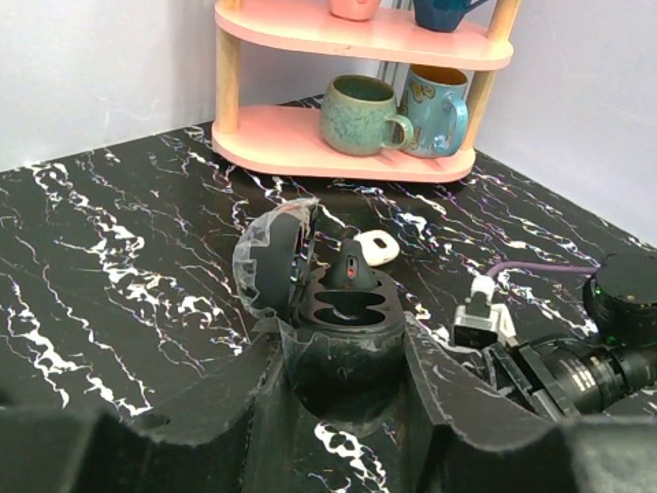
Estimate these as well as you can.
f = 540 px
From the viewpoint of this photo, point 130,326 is 0.504 meters away.
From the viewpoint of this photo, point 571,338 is 0.438 meters away.
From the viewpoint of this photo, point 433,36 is 0.704 meters away.
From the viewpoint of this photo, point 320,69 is 0.938 meters away.
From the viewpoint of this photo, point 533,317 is 0.592 meters away.
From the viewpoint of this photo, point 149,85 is 0.738 meters away.
